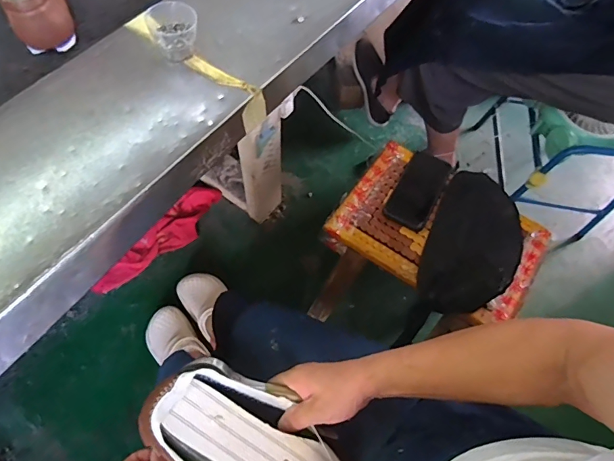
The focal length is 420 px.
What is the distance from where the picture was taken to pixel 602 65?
782mm

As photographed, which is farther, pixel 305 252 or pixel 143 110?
pixel 305 252

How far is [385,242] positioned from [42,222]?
508 mm

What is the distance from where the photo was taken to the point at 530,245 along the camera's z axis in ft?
2.462

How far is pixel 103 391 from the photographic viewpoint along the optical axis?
1.032 metres

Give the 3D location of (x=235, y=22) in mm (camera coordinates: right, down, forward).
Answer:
(-104, -306, 624)

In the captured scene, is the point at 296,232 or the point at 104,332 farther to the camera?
the point at 296,232

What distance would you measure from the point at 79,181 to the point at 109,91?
13.3 centimetres

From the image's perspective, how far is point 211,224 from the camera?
1.235m

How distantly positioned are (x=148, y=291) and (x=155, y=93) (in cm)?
73.5

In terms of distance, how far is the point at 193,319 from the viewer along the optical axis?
107.5 centimetres

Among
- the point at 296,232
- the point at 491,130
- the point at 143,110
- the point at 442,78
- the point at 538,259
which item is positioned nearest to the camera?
the point at 143,110

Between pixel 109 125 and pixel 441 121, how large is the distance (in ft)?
2.722

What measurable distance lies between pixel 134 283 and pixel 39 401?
34.3 centimetres

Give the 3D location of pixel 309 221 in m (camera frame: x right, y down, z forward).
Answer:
(0.008, -0.029, 1.301)

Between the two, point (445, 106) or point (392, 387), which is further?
point (445, 106)

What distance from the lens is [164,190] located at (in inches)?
19.99

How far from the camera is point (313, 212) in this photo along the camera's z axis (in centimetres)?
130.4

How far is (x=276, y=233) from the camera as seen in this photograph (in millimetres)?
1280

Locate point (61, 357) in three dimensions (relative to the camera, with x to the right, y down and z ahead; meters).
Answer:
(-0.610, 0.314, 1.054)

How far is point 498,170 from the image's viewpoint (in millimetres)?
1353

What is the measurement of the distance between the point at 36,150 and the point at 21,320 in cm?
20.1

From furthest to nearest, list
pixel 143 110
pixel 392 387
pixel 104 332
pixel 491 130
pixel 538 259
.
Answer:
pixel 491 130 → pixel 104 332 → pixel 538 259 → pixel 143 110 → pixel 392 387
